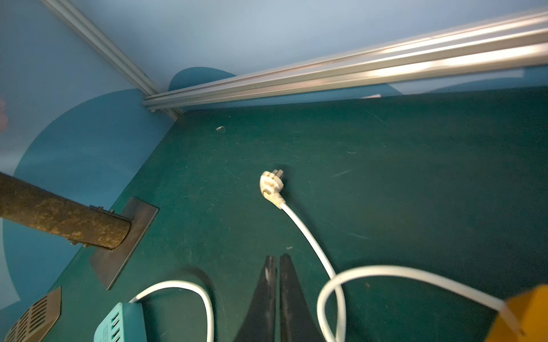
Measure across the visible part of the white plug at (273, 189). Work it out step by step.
True size ≈ 3.2 cm
Opposite edges: (260, 190), (282, 189)
Apparent size = sqrt((282 - 260)^2 + (190 - 189)^2) = 22 px
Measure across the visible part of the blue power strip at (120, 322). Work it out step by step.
True size ≈ 5.6 cm
Opposite edges: (101, 322), (143, 322)
Apparent size = 143 - 101 = 42 px
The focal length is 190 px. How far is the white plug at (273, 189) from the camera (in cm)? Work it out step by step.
Distance from the camera = focal length * true size / apparent size = 190 * 3.2 / 22 = 27.6 cm
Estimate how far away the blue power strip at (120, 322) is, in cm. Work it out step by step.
Distance from the camera = focal length * true size / apparent size = 190 * 5.6 / 42 = 25.3 cm
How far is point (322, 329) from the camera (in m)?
0.17
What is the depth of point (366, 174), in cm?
24.2
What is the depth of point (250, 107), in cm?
46.7
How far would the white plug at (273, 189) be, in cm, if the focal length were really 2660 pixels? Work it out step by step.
Distance from the camera = focal length * true size / apparent size = 2660 * 3.2 / 22 = 386.9 cm
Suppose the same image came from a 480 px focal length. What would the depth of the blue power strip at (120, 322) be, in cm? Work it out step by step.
Distance from the camera = focal length * true size / apparent size = 480 * 5.6 / 42 = 64.0 cm
